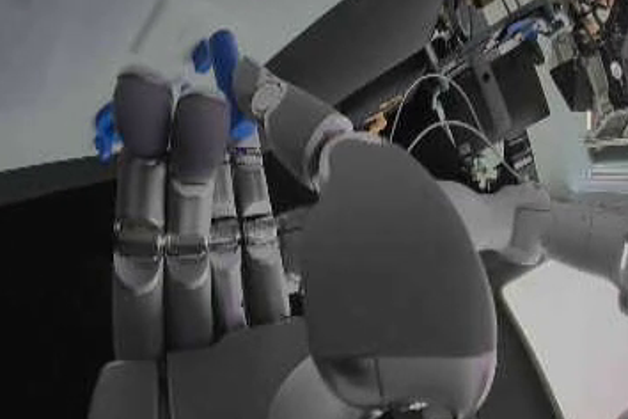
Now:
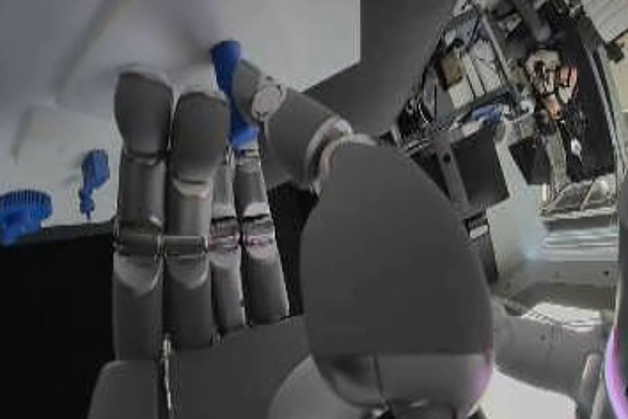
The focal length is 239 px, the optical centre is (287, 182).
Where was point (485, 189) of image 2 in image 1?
[526, 105]
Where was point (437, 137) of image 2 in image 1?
[474, 57]
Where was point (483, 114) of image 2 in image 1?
[519, 31]
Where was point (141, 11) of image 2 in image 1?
out of view
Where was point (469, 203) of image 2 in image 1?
[510, 120]
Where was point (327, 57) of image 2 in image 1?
out of view
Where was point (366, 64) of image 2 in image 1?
out of view
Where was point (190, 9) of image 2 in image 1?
out of view
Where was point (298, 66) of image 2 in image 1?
out of view
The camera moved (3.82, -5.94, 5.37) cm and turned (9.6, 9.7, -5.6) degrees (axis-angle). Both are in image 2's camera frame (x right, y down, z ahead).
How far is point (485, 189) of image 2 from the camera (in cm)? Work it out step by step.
In image 1: (526, 105)
Lens distortion: too large to triangulate
Depth by eye ~ 84.7 cm
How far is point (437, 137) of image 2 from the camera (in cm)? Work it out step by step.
In image 1: (474, 57)
Lens distortion: too large to triangulate
Depth by eye ~ 96.7 cm
